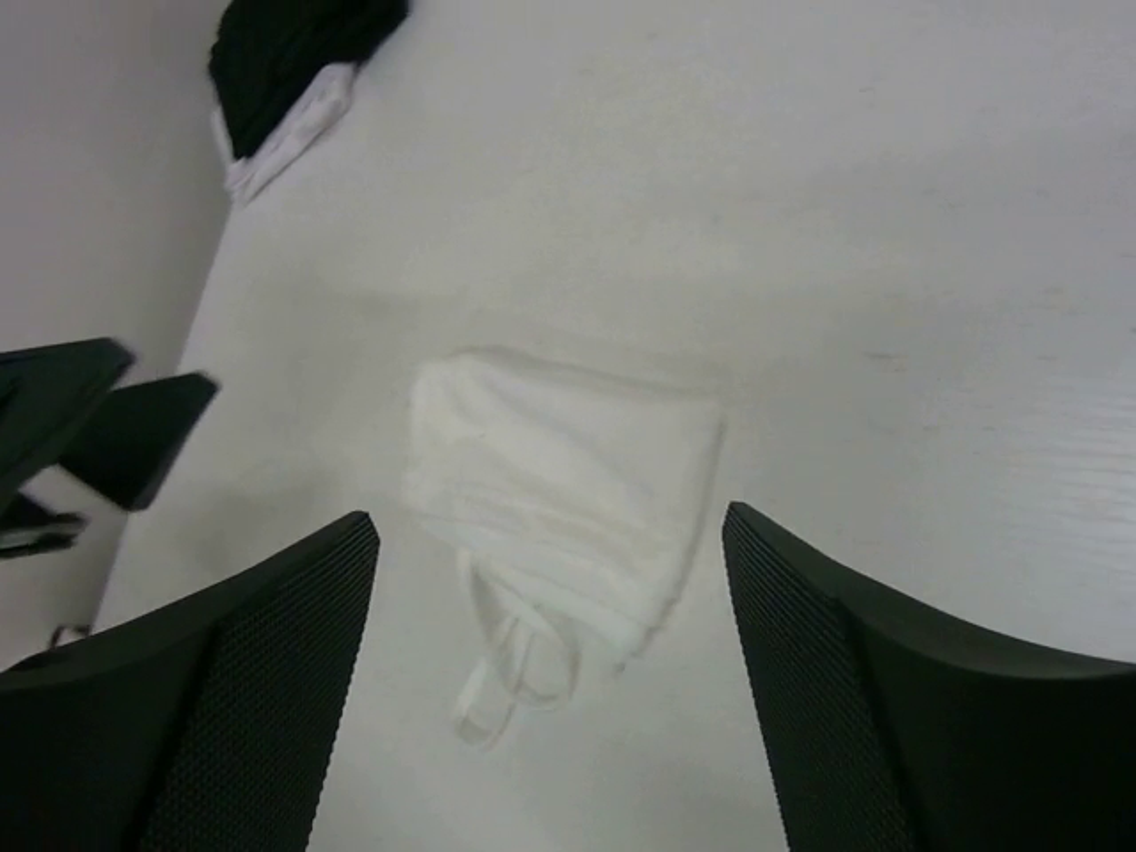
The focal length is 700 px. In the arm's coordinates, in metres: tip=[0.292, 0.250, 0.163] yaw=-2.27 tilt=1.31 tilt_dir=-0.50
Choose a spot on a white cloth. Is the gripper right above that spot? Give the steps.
White cloth: pixel (565, 478)
Where the gripper would land: (796, 595)
Gap right in the picture: about -0.104 m
Gap up in the picture: about 0.066 m
Picture right, in the arm's axes = (cos(yaw), sin(yaw)) = (cos(-2.27), sin(-2.27)) = (-0.644, -0.765)
Picture up, in the arm's axes = (-sin(yaw), cos(yaw)) = (0.765, -0.644)
Move = gap right * picture right + gap up * picture up = -0.104 * (-0.644, -0.765) + 0.066 * (0.765, -0.644) = (0.117, 0.037) m
Goal = tip + move = (0.292, 0.250) + (0.117, 0.037) = (0.409, 0.287) m
Length of the move = sqrt(0.117^2 + 0.037^2) = 0.123 m
Lined up (within 0.02 m)? 0.123 >= 0.02, so no
